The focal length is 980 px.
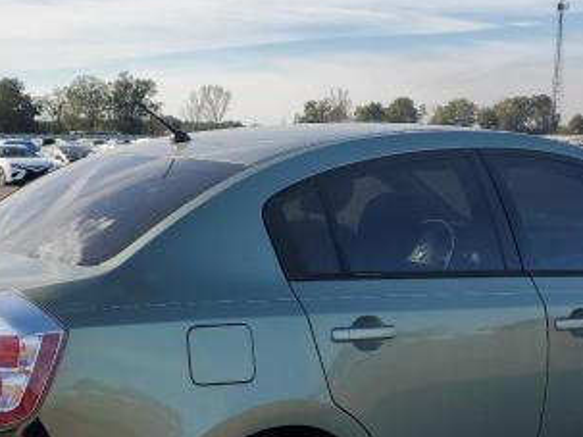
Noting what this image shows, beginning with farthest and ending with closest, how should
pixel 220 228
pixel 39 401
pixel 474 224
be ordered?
pixel 474 224, pixel 220 228, pixel 39 401

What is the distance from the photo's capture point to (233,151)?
3670 millimetres

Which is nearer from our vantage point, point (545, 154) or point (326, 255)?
point (326, 255)

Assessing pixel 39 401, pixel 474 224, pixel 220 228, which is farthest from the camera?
pixel 474 224

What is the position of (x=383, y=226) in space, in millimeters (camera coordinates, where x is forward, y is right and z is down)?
(3577, 332, 30)

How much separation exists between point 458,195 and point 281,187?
0.83 m

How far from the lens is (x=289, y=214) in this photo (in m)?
3.34

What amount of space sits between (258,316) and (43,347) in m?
0.68

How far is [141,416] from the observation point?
2.80 m

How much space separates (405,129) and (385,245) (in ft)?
1.98

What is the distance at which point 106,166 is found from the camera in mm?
3940

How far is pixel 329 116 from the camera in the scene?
678 cm

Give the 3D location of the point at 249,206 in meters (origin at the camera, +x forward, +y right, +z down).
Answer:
(3.25, -0.14, -0.04)

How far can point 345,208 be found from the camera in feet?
11.4

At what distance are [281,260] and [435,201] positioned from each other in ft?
2.67

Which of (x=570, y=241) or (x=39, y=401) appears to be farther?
(x=570, y=241)

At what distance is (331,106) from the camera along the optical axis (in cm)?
832

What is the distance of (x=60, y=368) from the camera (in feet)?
8.91

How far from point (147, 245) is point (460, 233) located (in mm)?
1287

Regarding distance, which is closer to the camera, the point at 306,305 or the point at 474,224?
the point at 306,305

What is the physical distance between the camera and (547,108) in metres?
60.8

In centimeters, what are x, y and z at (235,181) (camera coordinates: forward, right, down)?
(332, -19, -12)

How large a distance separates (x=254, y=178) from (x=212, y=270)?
1.36 ft
